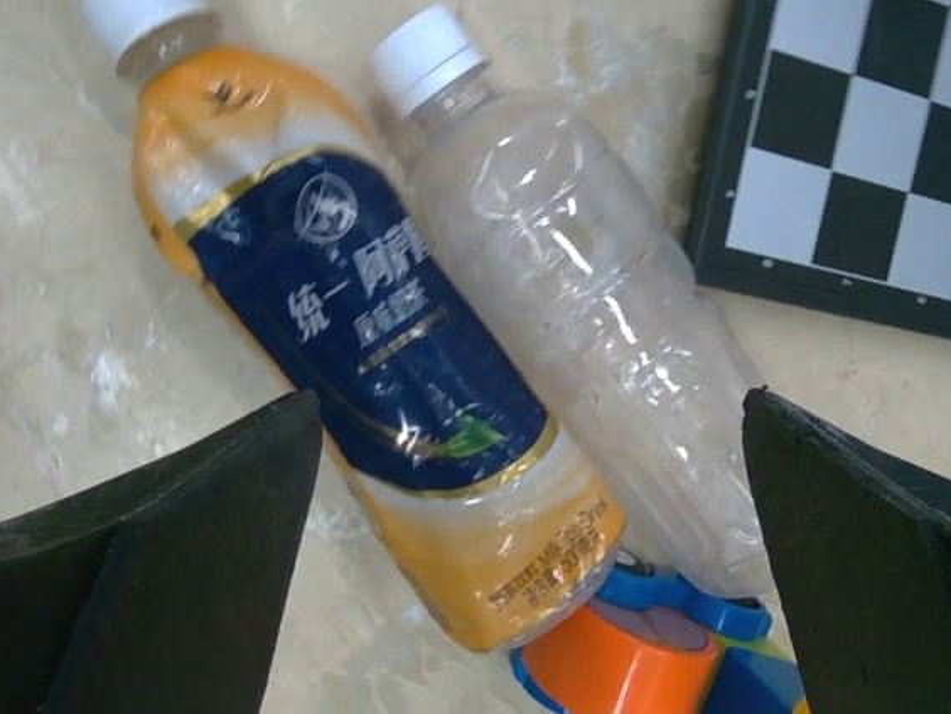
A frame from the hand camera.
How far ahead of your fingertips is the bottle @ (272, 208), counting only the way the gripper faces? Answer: 6.9 cm
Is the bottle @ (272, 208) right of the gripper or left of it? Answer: Left
